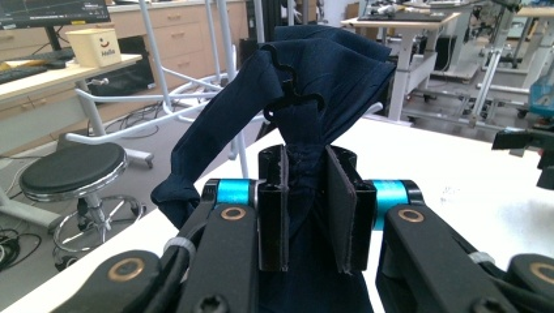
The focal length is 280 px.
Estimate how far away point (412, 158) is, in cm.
49.6
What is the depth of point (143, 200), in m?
1.447
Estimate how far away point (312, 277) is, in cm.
8.9
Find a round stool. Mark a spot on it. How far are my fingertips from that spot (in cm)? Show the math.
Where the fingertips would meet: pixel (301, 175), depth ≈ 11.4 cm
Round stool: pixel (76, 171), depth ≈ 92.4 cm
Forward = object depth - fingertip depth = 92.4 - 11.4 = 81.0 cm
Right of the fingertips ≈ -66.9 cm
Down from the fingertips ≈ 4.2 cm
Straight-line distance = √(forward² + right² + down²) = √(81.0² + (-66.9)² + 4.2²) = 105.1 cm
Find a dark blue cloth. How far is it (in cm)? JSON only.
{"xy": [328, 55], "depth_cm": 10.1}
